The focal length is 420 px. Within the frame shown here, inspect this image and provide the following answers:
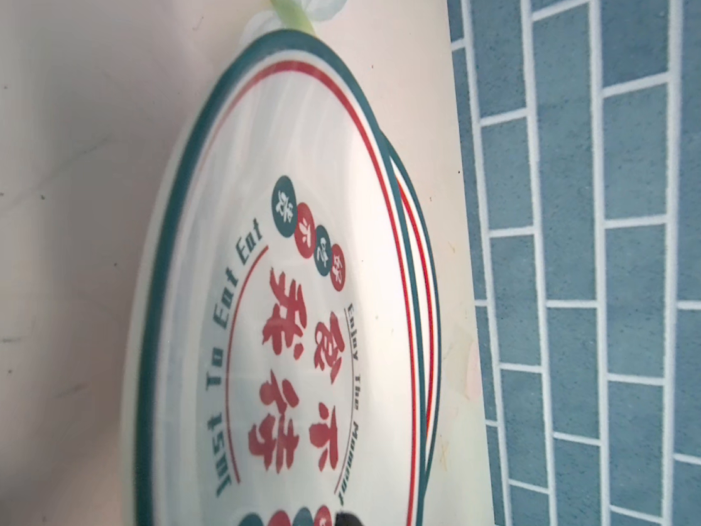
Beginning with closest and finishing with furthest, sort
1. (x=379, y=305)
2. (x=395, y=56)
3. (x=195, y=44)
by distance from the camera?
(x=195, y=44) < (x=379, y=305) < (x=395, y=56)

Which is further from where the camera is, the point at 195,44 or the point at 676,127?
the point at 676,127

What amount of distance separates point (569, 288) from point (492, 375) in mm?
109

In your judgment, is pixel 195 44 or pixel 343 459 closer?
pixel 195 44

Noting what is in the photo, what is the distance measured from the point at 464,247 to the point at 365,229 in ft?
0.703

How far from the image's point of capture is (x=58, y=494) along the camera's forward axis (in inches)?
3.44

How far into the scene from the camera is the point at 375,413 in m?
0.213

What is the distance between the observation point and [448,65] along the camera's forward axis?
1.215 feet

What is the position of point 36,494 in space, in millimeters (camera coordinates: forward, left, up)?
(83, 74, -51)

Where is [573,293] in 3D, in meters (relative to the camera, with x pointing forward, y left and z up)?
(0.415, -0.184, -0.027)

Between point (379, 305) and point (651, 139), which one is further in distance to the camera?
point (651, 139)

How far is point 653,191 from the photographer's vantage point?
37.5cm

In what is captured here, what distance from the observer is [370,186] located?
8.01 inches

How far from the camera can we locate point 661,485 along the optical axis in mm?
422

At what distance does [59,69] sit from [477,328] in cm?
42.8

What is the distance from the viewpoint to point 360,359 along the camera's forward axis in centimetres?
20.1

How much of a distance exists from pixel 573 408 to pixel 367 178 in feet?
1.142

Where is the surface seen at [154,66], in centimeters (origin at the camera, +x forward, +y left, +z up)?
(12.1, 6.0, 5.5)

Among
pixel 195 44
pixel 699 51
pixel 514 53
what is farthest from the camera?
pixel 514 53

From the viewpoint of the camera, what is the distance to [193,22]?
13.6 cm

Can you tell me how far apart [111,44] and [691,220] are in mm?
401

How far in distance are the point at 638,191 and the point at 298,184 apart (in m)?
0.324

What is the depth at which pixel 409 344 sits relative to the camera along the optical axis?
0.805 feet
